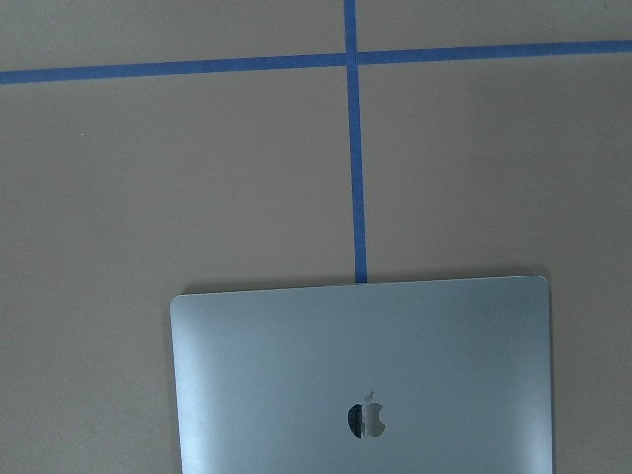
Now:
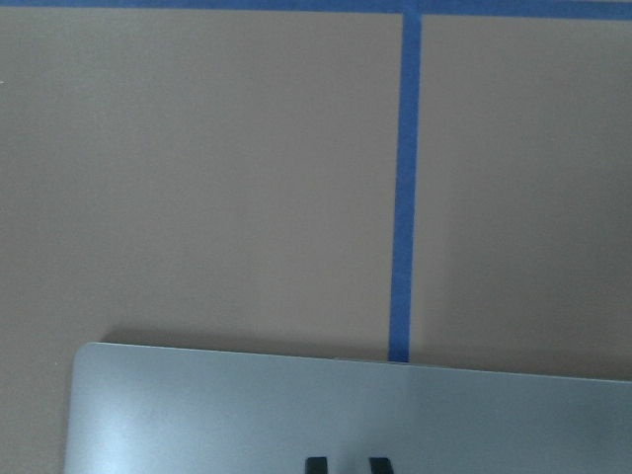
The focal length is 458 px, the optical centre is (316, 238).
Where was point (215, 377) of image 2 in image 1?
[257, 306]
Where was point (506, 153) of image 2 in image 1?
[416, 152]
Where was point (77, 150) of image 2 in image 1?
[144, 175]
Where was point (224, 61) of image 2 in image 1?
[233, 107]
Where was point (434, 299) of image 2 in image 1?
[380, 245]
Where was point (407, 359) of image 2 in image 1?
[366, 281]
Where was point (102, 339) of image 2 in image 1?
[182, 293]
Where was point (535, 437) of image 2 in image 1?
[442, 315]
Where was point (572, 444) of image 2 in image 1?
[462, 317]
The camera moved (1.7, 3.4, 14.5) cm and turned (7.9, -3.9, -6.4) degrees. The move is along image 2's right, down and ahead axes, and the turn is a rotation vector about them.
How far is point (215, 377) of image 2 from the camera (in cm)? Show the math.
Same point in image 1: (257, 306)
Lens distortion: small
Corrected for the turn = (257, 306) rotated by (-7.9, 3.9, 6.4) degrees = (276, 366)
Disparity in x = 276 − 215 = 61 px
Pixels from centre = 276 − 316 = -40 px
Depth = (focal length × move right − pixels from centre × move ahead) ÷ disparity = (458 × 1.7 − (-40) × 14.5) ÷ 61 = (778.6 − (-580)) ÷ 61 = 1358.6 ÷ 61 = 22.3 cm
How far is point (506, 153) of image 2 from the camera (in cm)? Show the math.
Same point in image 1: (416, 152)
Lens distortion: small
Corrected for the turn = (416, 152) rotated by (-7.9, 3.9, 6.4) degrees = (453, 228)
Disparity in y = 228 − 153 = 75 px
Pixels from centre = 228 − 238 = -10 px
Depth = (focal length × move down − pixels from centre × move ahead) ÷ disparity = (458 × 3.4 − (-10) × 14.5) ÷ 75 = (1557.2 − (-145)) ÷ 75 = 1702.2 ÷ 75 = 22.7 cm
